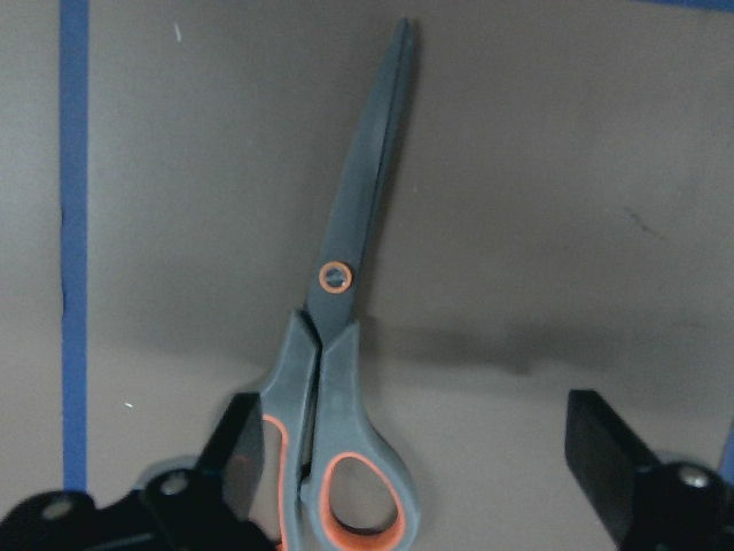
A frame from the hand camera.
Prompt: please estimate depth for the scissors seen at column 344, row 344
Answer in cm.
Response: The scissors seen at column 344, row 344 sits about 18.1 cm away.

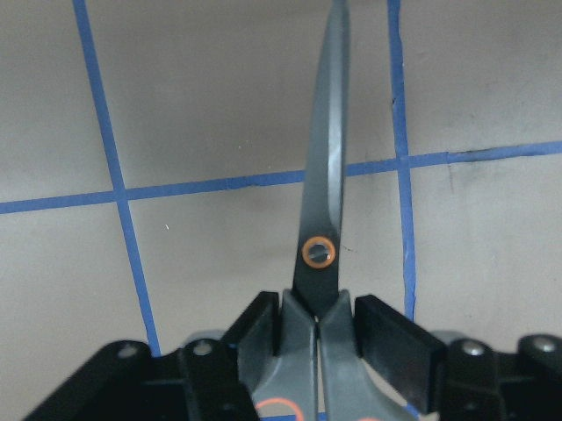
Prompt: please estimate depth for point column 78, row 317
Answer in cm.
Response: Point column 78, row 317 sits about 37.2 cm away.

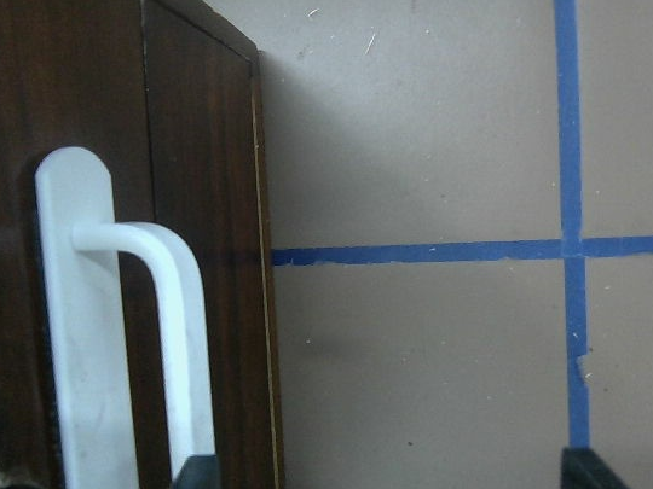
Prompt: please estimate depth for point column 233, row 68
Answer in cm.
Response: Point column 233, row 68 sits about 27.8 cm away.

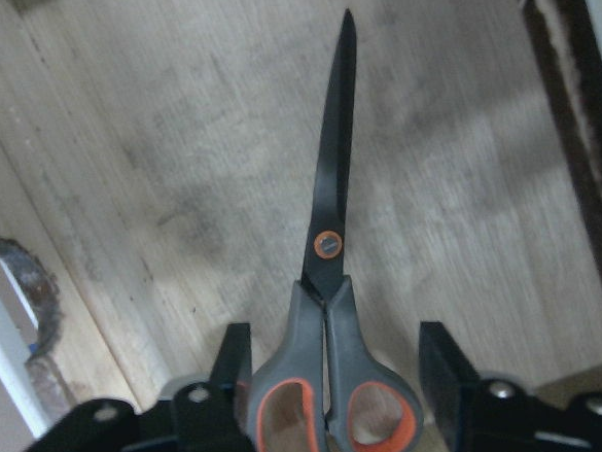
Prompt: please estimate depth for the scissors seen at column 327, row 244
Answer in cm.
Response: The scissors seen at column 327, row 244 sits about 17.0 cm away.

